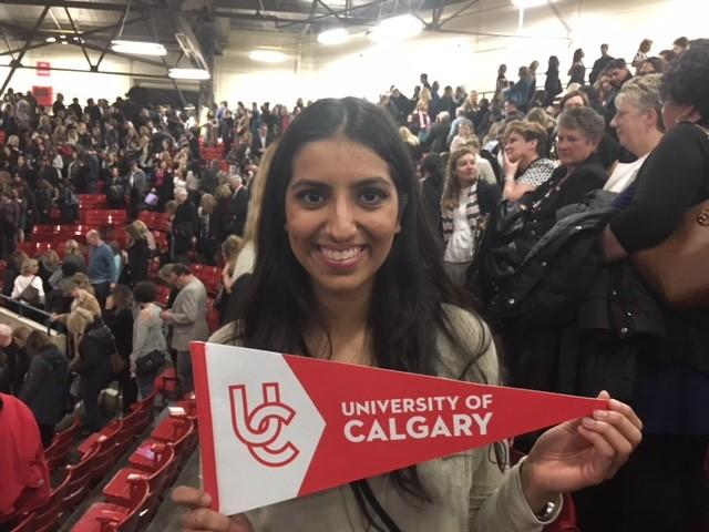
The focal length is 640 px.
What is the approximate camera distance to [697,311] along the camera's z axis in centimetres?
169

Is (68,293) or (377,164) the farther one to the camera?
(68,293)

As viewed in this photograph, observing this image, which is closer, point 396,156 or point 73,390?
point 396,156

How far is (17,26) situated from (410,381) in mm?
23763

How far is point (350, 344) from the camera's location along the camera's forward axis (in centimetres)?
119

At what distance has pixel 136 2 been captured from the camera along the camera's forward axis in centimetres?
1473

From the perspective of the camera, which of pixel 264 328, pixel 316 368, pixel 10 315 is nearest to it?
pixel 316 368

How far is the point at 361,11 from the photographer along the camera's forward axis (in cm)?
1814

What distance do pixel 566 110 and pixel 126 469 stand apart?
374 centimetres

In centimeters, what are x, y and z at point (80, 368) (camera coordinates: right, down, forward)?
(-256, 96, 595)

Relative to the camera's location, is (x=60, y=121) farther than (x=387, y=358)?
Yes

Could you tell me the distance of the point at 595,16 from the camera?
14.5 m

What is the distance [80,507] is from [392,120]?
16.8 ft

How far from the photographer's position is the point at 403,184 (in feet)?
3.86

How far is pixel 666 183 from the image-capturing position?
1.64 m

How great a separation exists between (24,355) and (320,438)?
5946mm

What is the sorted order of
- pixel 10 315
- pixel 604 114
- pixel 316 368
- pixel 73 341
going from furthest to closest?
pixel 10 315, pixel 73 341, pixel 604 114, pixel 316 368

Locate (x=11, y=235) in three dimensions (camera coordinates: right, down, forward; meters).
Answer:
(-5.94, -0.53, 11.02)

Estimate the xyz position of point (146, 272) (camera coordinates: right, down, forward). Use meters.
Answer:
(-3.02, 0.09, 9.23)

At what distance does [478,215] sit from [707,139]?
77.6 inches

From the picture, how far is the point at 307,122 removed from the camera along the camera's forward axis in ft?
3.70

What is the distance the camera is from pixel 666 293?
1.66m

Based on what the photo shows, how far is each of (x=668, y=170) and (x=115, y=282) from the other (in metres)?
8.49
